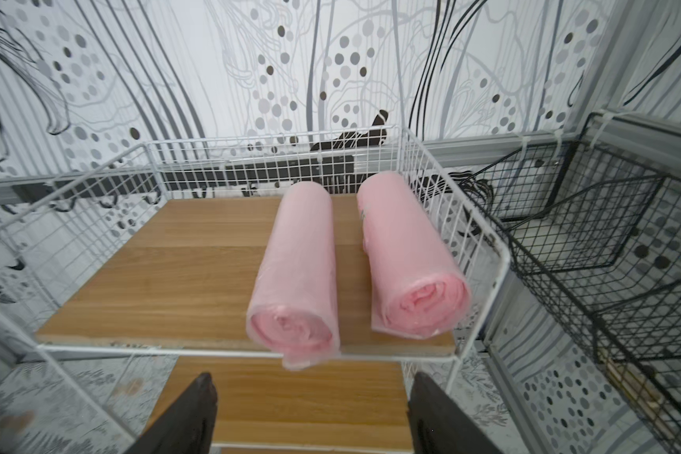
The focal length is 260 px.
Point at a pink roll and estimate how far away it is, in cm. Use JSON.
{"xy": [422, 292], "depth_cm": 15.2}
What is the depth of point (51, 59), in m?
0.343
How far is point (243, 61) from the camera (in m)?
0.344
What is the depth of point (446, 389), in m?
0.184
